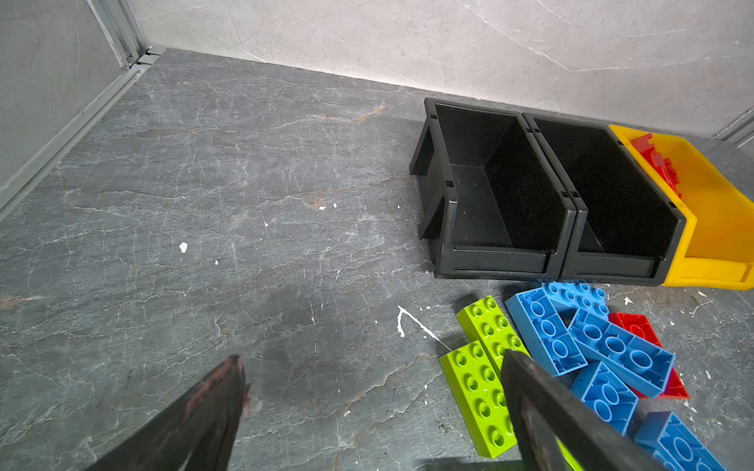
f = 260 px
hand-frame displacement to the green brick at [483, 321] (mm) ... right: 94, down: 84, forward: 106
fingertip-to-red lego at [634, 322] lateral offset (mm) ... right: 253
